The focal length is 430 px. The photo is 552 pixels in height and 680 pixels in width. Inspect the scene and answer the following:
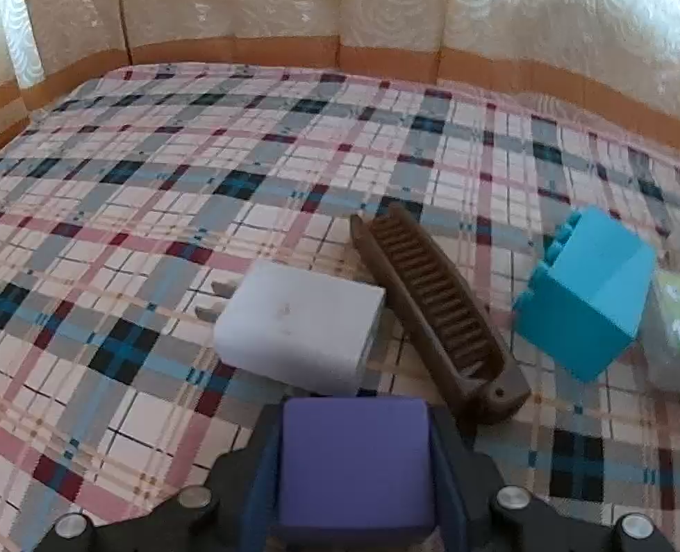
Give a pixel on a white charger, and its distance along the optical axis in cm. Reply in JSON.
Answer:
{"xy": [300, 333], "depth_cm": 12.6}

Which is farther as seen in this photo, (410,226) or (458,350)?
(410,226)

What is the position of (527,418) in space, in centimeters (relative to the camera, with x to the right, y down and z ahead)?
(6.3, 4.7, 12.8)

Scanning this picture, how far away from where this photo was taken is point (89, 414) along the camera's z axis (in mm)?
124

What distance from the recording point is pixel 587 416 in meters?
0.127

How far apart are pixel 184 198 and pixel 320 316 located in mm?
120

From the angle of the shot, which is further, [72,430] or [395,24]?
[395,24]

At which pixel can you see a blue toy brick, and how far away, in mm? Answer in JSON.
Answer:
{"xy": [585, 298], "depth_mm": 123}

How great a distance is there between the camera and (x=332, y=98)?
0.297m

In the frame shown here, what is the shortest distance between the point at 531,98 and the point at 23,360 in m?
0.396

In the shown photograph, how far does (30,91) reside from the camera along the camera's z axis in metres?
0.365

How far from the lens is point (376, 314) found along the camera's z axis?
0.432 feet

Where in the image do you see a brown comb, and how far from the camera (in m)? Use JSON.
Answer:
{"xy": [439, 312], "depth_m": 0.141}

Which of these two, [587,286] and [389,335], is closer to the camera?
[587,286]

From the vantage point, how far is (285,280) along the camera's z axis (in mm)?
141

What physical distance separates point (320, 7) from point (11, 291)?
0.307m

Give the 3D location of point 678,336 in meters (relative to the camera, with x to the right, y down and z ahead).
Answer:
(0.127, 0.020, 0.121)

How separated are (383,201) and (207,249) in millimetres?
88

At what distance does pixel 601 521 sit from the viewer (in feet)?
0.327

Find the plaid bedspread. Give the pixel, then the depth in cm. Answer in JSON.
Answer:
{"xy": [88, 226], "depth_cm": 19.4}

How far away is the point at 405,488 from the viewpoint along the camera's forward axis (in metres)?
0.092
